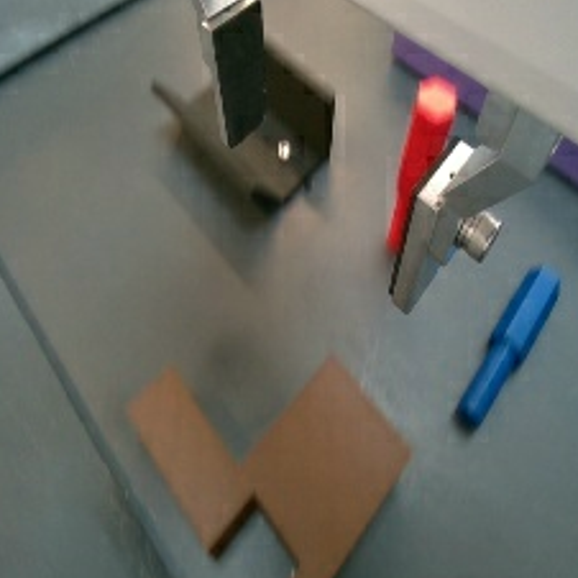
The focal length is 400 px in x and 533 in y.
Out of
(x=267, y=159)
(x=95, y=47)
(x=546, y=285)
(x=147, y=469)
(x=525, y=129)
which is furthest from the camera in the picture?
(x=95, y=47)

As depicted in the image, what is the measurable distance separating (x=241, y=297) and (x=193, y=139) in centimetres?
12.8

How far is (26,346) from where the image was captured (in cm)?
25.2

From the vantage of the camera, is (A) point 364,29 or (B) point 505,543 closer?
(B) point 505,543

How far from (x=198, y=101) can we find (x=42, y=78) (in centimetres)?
15.7

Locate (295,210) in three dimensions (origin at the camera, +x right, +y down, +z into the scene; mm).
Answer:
(5, -46, 310)

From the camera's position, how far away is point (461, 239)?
0.115 meters

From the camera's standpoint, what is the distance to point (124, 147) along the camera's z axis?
0.339 m

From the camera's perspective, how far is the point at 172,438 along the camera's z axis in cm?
21.2

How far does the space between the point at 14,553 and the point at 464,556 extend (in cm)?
22.0

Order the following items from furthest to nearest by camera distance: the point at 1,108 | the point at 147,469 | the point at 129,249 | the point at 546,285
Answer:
the point at 1,108
the point at 129,249
the point at 546,285
the point at 147,469

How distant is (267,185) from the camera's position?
1.024 feet

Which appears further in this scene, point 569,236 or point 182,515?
point 569,236

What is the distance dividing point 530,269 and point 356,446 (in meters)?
0.164

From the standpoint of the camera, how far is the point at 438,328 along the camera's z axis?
0.884 feet

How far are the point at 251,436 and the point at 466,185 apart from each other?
0.587 feet

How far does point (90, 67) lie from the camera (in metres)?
0.381

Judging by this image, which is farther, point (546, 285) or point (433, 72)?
point (433, 72)

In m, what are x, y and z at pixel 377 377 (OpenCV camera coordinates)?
(0.057, 0.043, 0.256)

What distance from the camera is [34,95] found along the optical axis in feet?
1.199

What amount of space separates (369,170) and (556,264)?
15.0 cm

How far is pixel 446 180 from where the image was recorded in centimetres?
11.0

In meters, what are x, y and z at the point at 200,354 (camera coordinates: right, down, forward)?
(-0.058, 0.032, 0.264)
